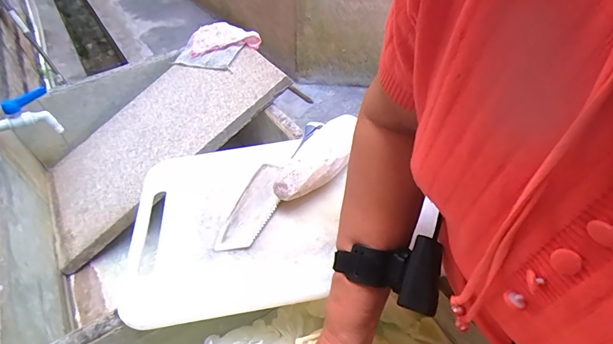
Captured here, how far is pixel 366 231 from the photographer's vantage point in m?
0.356

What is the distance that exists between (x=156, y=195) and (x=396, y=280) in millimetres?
381

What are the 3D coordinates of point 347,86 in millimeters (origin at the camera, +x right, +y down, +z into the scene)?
(247, -524, 2278)

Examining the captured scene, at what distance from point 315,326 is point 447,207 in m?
0.309

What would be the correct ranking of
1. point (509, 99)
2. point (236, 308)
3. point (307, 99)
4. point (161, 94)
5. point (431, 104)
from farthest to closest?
point (307, 99) → point (161, 94) → point (236, 308) → point (431, 104) → point (509, 99)

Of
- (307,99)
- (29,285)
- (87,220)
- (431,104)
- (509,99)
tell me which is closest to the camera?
(509,99)

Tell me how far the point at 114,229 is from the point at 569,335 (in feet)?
2.323

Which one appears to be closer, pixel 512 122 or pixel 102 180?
pixel 512 122

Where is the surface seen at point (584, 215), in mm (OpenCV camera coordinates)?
(127, 20, 171)

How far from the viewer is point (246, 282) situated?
1.458ft

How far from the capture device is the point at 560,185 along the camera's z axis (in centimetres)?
17.3

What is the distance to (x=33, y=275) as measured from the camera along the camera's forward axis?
0.594m

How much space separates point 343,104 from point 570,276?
2033 millimetres

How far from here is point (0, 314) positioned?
1.530 feet

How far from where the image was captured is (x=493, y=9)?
0.175m

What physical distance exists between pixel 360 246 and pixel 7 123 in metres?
0.726

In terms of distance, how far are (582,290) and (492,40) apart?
0.126m

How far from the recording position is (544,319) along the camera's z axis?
0.204 m

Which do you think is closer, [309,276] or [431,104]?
[431,104]

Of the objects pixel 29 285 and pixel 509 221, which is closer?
pixel 509 221

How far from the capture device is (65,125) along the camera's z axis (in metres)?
0.881

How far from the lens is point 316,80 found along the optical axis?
2.320 meters

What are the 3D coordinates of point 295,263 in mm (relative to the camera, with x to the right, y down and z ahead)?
(-14, 112, 458)
